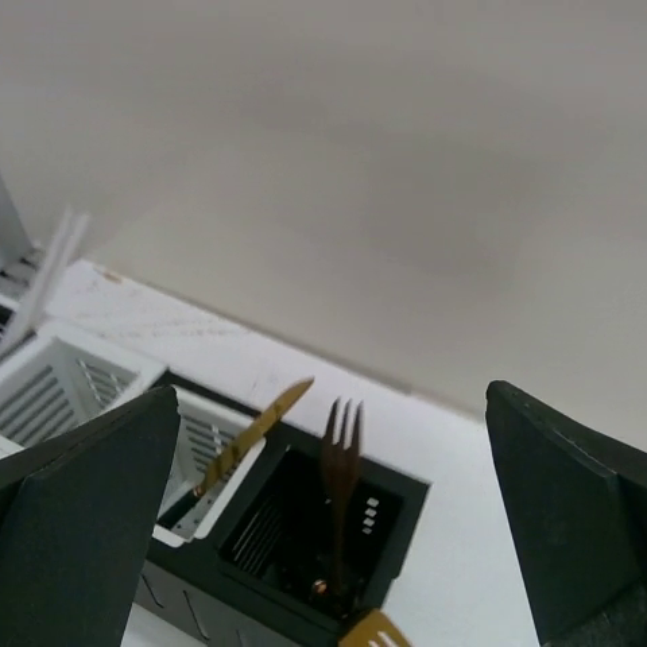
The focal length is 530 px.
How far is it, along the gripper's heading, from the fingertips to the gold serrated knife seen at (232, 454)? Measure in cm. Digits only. 6.7
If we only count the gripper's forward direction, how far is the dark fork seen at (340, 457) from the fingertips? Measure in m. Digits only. 0.056
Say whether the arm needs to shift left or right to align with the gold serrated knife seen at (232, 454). left
